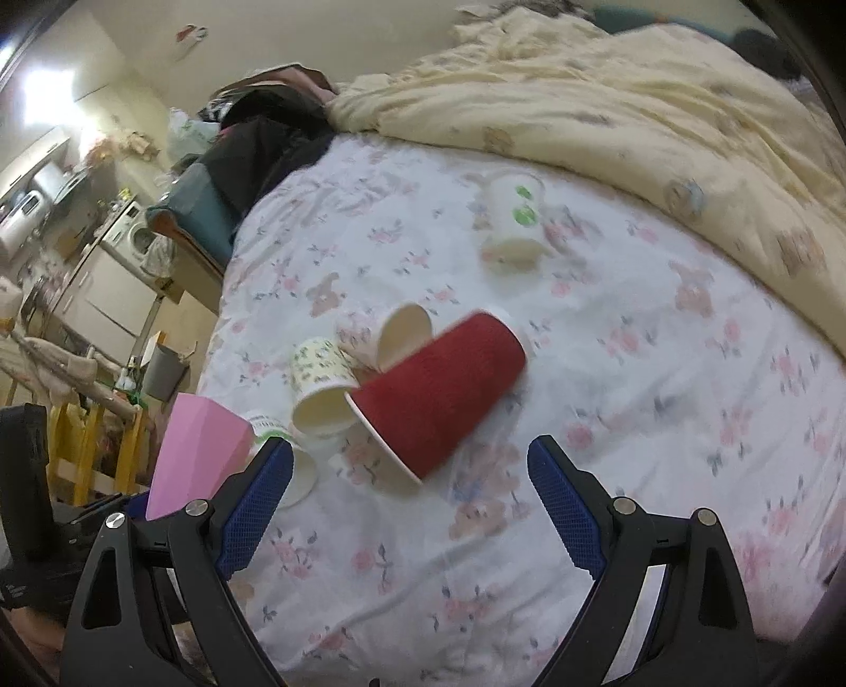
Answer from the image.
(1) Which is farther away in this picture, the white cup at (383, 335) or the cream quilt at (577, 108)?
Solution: The cream quilt
